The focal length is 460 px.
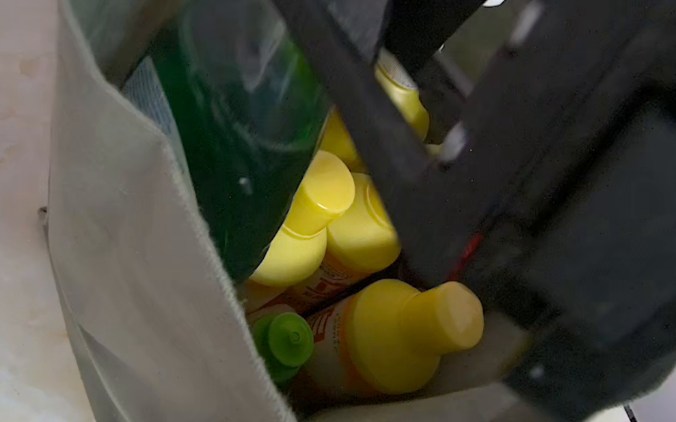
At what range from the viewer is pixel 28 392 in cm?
28.8

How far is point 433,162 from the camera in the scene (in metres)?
0.093

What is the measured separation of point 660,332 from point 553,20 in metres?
0.045

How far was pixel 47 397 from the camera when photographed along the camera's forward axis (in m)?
0.293

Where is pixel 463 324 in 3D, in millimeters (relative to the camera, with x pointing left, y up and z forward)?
(-55, -48, 206)

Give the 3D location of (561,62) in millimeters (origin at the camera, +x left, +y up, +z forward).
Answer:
(-33, 21, 73)

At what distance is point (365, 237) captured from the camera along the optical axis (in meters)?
0.242

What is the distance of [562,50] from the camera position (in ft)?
0.237

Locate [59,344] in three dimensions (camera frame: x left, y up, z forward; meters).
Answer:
(0.199, -0.090, 0.310)

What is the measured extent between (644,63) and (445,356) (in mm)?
182

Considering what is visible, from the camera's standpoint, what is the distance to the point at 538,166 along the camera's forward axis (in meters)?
0.077

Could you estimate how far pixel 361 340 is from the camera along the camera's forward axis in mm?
227

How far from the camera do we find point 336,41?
0.344 ft

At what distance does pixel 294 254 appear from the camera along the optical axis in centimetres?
21.1
